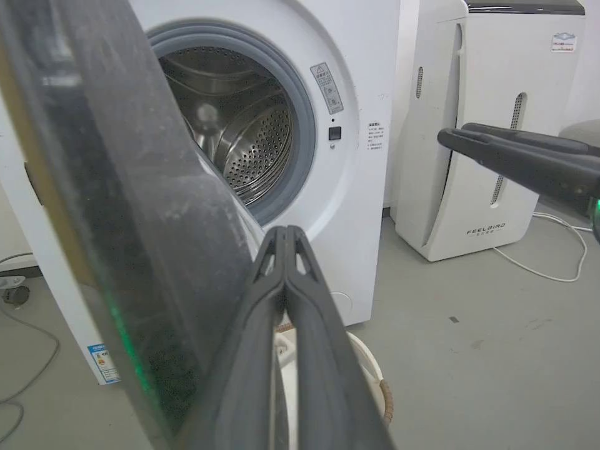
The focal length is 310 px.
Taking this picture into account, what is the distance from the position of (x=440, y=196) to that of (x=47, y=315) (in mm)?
1175

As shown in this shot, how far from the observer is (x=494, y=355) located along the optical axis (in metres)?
0.682

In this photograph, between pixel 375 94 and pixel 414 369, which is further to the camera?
pixel 414 369

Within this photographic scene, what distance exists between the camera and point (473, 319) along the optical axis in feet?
2.546

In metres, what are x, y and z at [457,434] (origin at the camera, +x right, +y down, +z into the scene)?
(0.277, 0.370, 0.541)

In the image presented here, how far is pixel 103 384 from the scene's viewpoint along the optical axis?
0.610 metres

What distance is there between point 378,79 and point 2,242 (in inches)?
46.68

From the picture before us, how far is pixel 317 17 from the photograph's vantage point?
41.8 centimetres

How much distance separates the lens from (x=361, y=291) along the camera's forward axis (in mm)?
692

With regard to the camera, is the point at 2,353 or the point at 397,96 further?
the point at 397,96

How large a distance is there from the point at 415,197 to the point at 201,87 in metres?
0.703

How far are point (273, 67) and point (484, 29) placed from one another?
531mm

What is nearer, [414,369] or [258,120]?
[414,369]

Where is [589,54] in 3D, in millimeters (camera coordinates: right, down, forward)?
(1121, -659, 1125)

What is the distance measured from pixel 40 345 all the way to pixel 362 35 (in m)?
0.997

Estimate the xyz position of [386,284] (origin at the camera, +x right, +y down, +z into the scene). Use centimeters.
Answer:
(25.1, 17.4, 90.9)

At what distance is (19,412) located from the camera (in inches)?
23.15

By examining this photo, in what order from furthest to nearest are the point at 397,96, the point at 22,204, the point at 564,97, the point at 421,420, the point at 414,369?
the point at 397,96
the point at 564,97
the point at 414,369
the point at 421,420
the point at 22,204

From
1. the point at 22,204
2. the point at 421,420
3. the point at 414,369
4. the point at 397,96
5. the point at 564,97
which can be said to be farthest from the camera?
the point at 397,96

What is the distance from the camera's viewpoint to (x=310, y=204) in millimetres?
570

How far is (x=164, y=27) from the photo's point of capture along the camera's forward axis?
0.390 meters

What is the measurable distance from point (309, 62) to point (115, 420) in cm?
73.8

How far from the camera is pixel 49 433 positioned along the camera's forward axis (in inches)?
21.77
